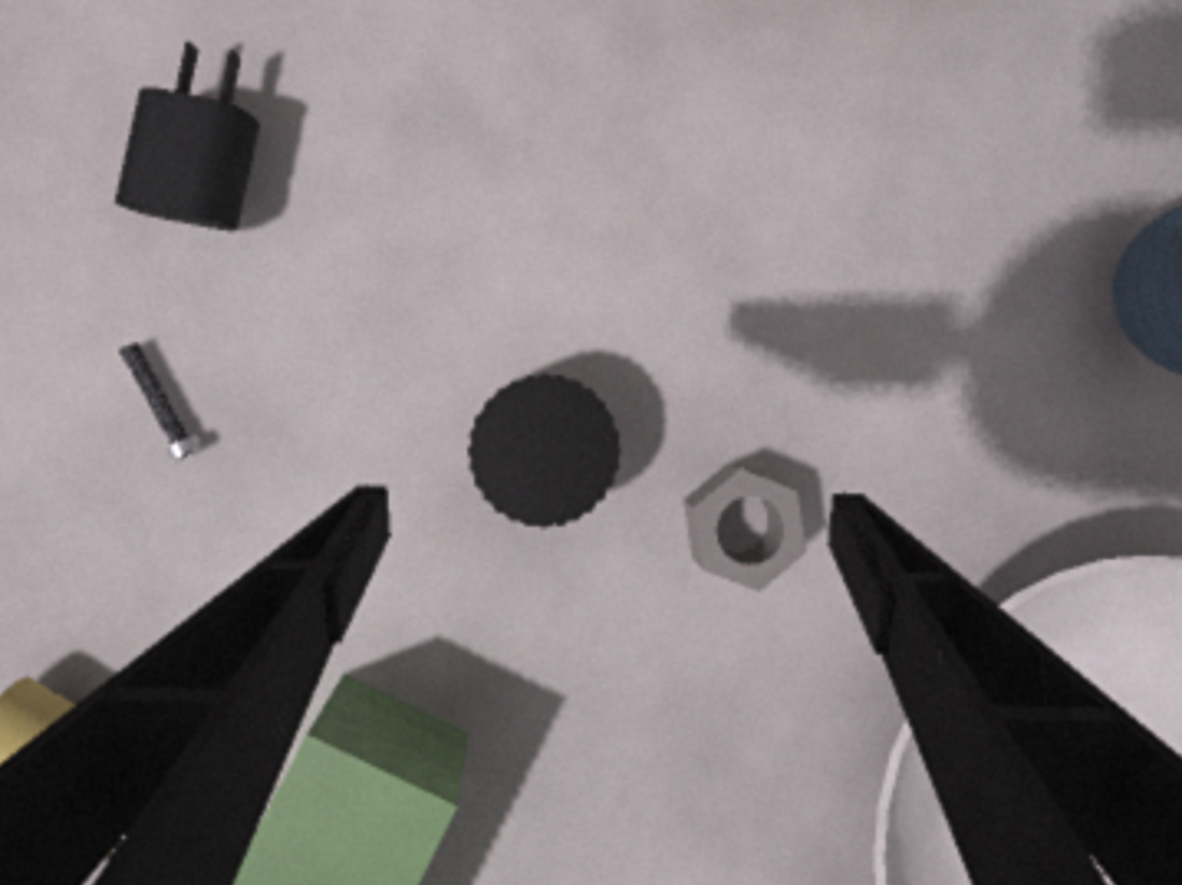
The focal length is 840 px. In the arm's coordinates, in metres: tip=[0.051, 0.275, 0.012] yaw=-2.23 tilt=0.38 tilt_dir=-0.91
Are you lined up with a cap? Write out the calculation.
Cap: at (544, 452)
Going straight down, the gripper lands at: (573, 451)
Error right in the image ≈ -0.008 m
Error up in the image ≈ -0.001 m
Image right, in the arm's axes = (cos(yaw), sin(yaw)) = (cos(-2.23), sin(-2.23)) = (-0.612, -0.790)
Image up, in the arm's axes = (-sin(yaw), cos(yaw)) = (0.790, -0.612)
Move = error right * image right + error up * image up = -0.008 * (-0.612, -0.790) + (-0.001) * (0.790, -0.612) = (0.004, 0.007) m
Goal = tip + move = (0.051, 0.275) + (0.004, 0.007) = (0.055, 0.282) m
Length of the move = sqrt(0.004^2 + 0.007^2) = 0.008 m
Lined up (within 0.02 m)? 0.008 < 0.02, so yes
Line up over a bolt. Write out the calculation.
Bolt: at (159, 403)
Going straight down, the gripper lands at: (573, 451)
Error right in the image ≈ -0.122 m
Error up in the image ≈ 0.012 m
Image right, in the arm's axes = (cos(yaw), sin(yaw)) = (cos(-2.23), sin(-2.23)) = (-0.612, -0.790)
Image up, in the arm's axes = (-sin(yaw), cos(yaw)) = (0.790, -0.612)
Move = error right * image right + error up * image up = -0.122 * (-0.612, -0.790) + 0.012 * (0.790, -0.612) = (0.084, 0.089) m
Goal = tip + move = (0.051, 0.275) + (0.084, 0.089) = (0.135, 0.364) m
Length of the move = sqrt(0.084^2 + 0.089^2) = 0.122 m
Lined up to begin with (within 0.02 m)? 0.122 >= 0.02, so no
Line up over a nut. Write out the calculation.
Nut: at (765, 551)
Going straight down, the gripper lands at: (573, 451)
Error right in the image ≈ 0.061 m
Error up in the image ≈ -0.033 m
Image right, in the arm's axes = (cos(yaw), sin(yaw)) = (cos(-2.23), sin(-2.23)) = (-0.612, -0.790)
Image up, in the arm's axes = (-sin(yaw), cos(yaw)) = (0.790, -0.612)
Move = error right * image right + error up * image up = 0.061 * (-0.612, -0.790) + (-0.033) * (0.790, -0.612) = (-0.063, -0.028) m
Goal = tip + move = (0.051, 0.275) + (-0.063, -0.028) = (-0.012, 0.247) m
Length of the move = sqrt((-0.063)^2 + (-0.028)^2) = 0.069 m
Lined up to begin with (within 0.02 m)? 0.069 >= 0.02, so no
